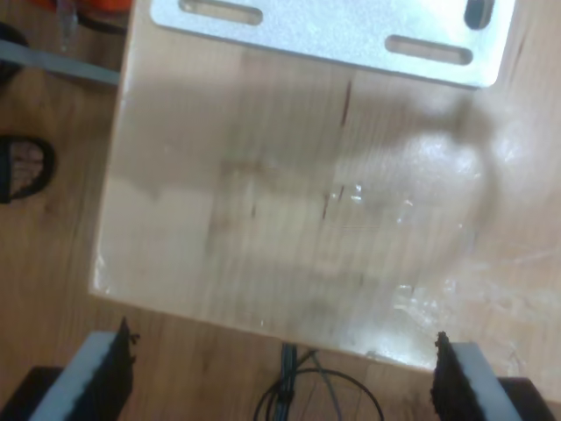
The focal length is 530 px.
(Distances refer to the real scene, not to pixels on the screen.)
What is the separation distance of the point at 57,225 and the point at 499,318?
1.009 m

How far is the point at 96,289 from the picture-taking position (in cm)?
22.2

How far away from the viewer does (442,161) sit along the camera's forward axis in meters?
0.205

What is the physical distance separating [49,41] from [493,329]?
1.086 m

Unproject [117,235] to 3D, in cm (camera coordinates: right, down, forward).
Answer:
(-6.8, 1.1, 21.7)

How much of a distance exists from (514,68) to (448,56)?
0.025 metres

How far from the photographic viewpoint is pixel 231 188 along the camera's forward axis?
0.210 metres

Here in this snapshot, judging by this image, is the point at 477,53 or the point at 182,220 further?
the point at 182,220

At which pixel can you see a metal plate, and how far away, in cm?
[333,30], 19.4 cm

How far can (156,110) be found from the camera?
206 mm

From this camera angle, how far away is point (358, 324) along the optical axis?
0.717ft

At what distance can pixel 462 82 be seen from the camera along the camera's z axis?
196 millimetres

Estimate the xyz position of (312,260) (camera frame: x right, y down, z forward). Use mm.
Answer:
(10, 21, 214)

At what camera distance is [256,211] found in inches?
8.33

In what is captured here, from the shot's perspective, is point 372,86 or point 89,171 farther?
point 89,171

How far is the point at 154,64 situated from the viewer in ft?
0.667

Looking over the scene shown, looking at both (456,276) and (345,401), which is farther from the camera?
(345,401)

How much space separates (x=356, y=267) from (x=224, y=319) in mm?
59
